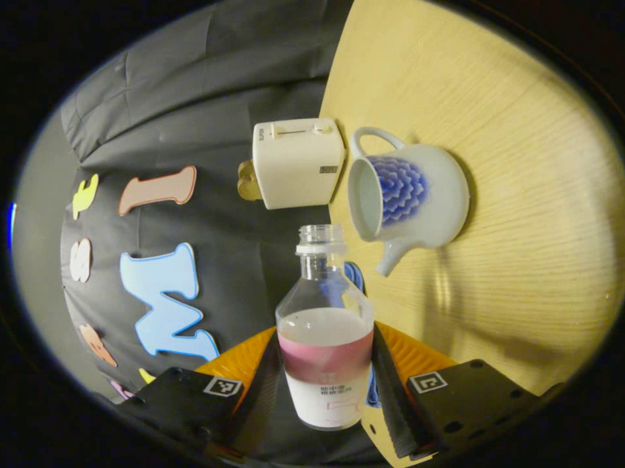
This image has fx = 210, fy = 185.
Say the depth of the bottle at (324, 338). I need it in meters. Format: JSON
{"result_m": 0.10}

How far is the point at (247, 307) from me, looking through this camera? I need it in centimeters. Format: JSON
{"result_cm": 46}

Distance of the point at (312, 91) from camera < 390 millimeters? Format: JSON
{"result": false}

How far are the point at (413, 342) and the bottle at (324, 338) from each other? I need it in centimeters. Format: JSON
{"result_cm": 6}

